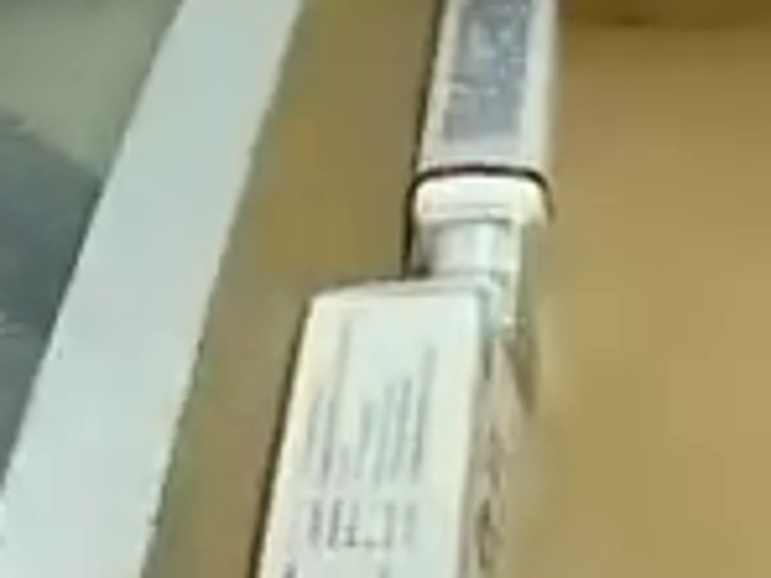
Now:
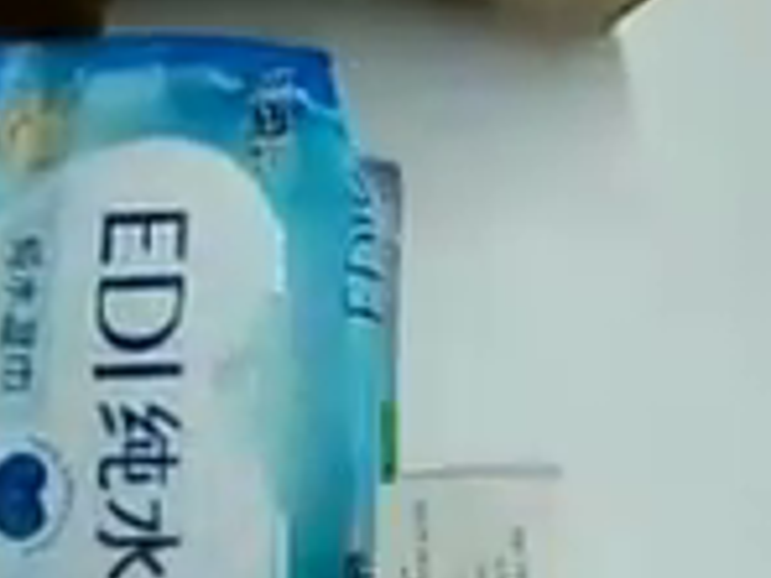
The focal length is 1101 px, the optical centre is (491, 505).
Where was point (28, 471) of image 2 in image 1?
out of view
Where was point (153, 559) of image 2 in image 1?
out of view
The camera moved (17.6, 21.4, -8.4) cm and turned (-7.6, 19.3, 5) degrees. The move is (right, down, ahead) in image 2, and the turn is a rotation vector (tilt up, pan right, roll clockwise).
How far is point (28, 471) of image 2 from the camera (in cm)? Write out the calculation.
Same point in image 1: out of view, so can't triangulate
Depth ≈ 19.1 cm
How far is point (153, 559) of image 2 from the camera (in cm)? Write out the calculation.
Same point in image 1: out of view, so can't triangulate
Depth ≈ 19.1 cm
